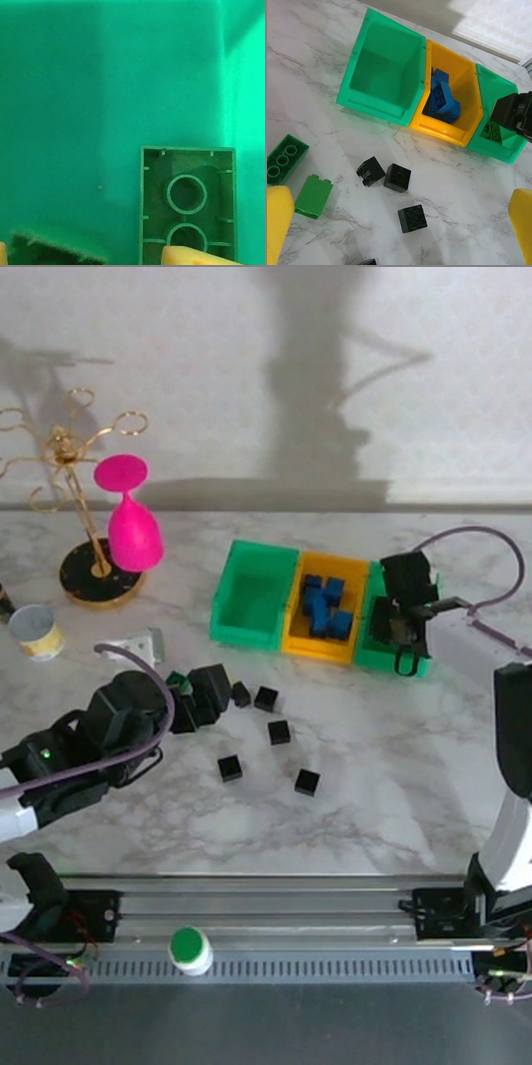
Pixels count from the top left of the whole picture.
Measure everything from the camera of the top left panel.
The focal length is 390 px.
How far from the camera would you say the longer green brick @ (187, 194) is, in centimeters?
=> approx. 13.8 cm
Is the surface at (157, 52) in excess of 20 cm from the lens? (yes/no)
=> no
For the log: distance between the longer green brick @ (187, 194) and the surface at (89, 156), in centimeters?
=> approx. 4.1 cm
